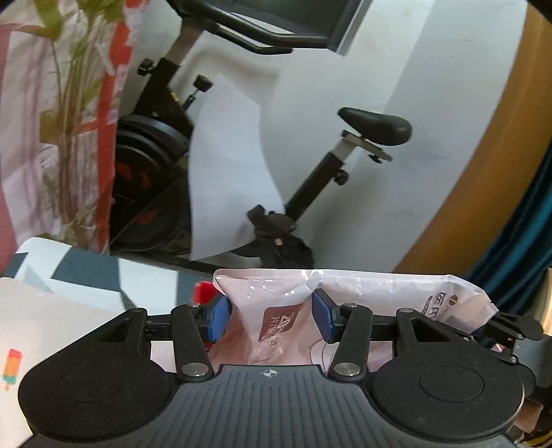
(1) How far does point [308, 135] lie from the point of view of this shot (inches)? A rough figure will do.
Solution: 38 in
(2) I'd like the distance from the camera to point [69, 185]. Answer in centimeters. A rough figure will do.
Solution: 38 cm
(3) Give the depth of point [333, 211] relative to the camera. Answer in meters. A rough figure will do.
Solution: 1.19 m
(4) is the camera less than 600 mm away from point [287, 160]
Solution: No
